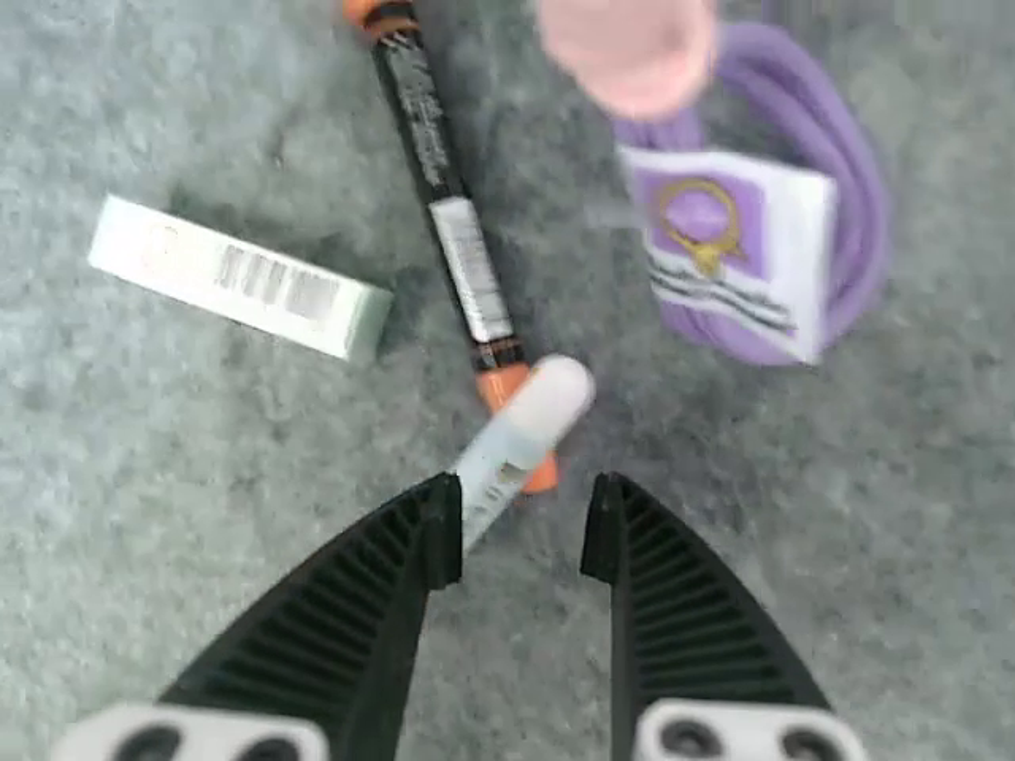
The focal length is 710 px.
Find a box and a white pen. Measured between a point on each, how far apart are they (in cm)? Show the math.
Box: pixel (238, 286), depth ~ 14.3 cm
White pen: pixel (516, 432), depth ~ 13.3 cm
Offset in the image plane ~ 6.2 cm
Depth offset = 14.3 - 13.3 = 1.0 cm
Distance = sqrt(offset in the image plane**2 + depth offset**2) = sqrt(6.2**2 + 1.0**2) = 6.3 cm
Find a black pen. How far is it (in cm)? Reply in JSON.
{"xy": [444, 238], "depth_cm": 14.3}
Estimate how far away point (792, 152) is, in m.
0.142
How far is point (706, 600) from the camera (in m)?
0.099
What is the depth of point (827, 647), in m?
0.142
